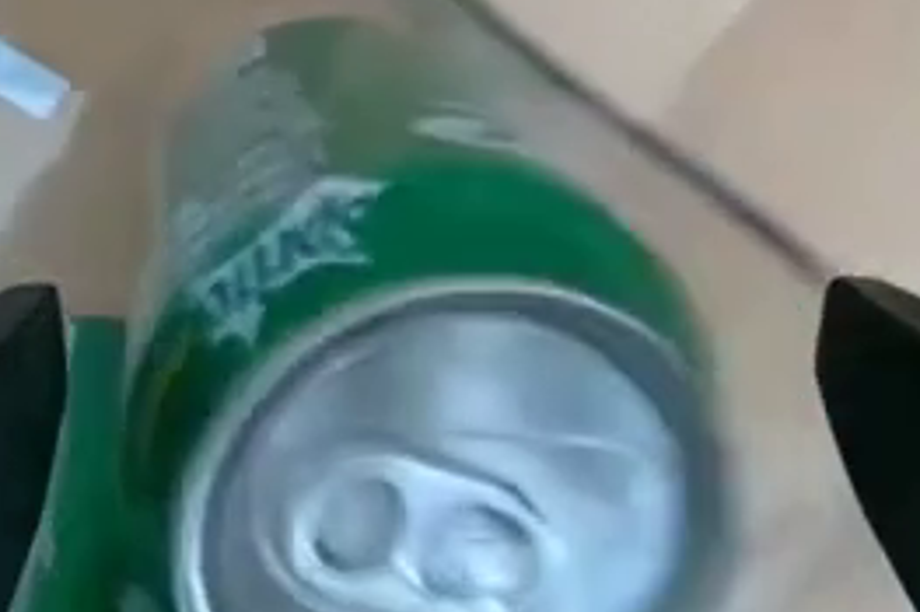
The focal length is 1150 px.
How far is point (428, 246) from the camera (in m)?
0.108
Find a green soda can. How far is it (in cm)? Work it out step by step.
Pixel: (432, 557)
Opposite edges: (127, 400), (708, 400)
Size in pixels = 708 - 127 = 581 px
True size ≈ 5.7 cm
Depth = focal length · true size / size in pixels = 1150 · 5.7 / 581 = 11.3 cm
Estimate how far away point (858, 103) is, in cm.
24.3
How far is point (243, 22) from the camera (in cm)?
22.0
